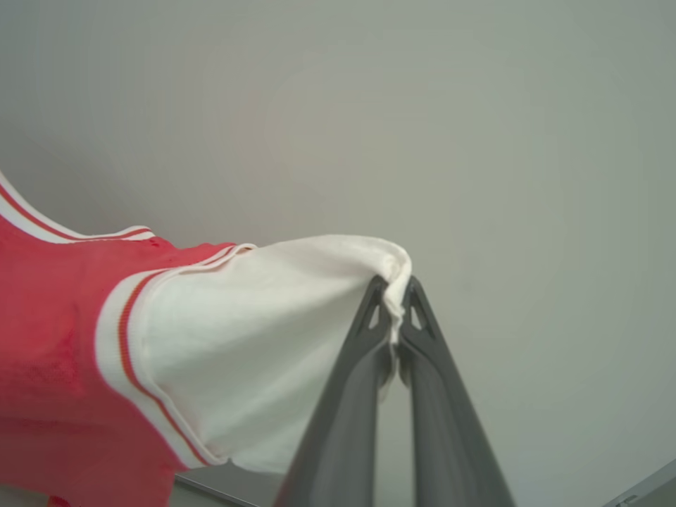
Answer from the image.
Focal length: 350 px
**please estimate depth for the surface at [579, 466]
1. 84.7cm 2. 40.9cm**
2.

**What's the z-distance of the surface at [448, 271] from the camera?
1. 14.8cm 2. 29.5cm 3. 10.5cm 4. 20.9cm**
2.

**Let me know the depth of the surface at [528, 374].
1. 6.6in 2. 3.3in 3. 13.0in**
3.

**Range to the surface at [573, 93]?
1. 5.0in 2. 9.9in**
2.

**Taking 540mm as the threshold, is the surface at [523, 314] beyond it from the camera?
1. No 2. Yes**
1.

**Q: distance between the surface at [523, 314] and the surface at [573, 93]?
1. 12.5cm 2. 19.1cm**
2.

